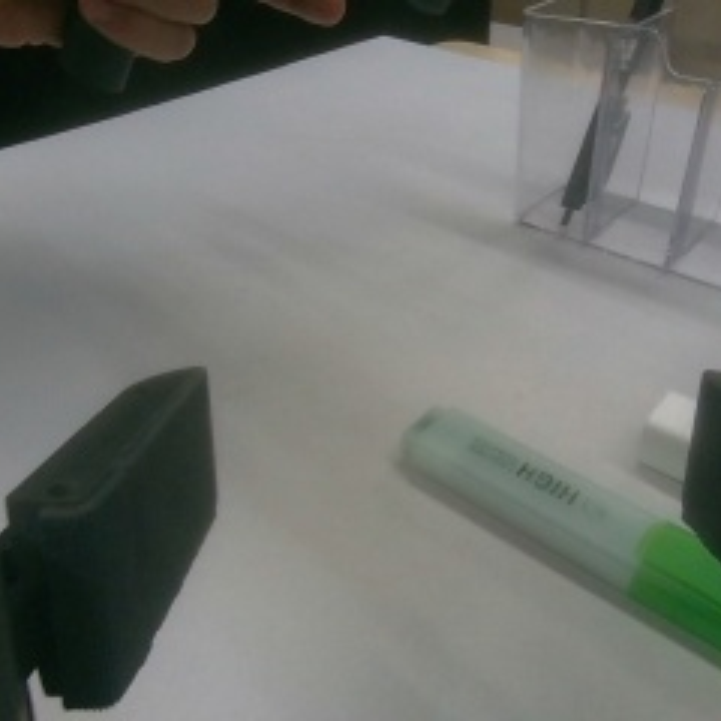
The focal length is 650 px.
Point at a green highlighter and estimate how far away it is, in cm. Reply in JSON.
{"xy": [596, 533], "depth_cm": 18.0}
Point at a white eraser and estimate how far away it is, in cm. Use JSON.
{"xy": [662, 437], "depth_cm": 20.1}
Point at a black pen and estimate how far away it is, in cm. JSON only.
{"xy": [587, 142], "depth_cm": 28.8}
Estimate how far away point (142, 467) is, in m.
0.074
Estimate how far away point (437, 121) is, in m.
0.459
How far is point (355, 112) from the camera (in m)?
0.480
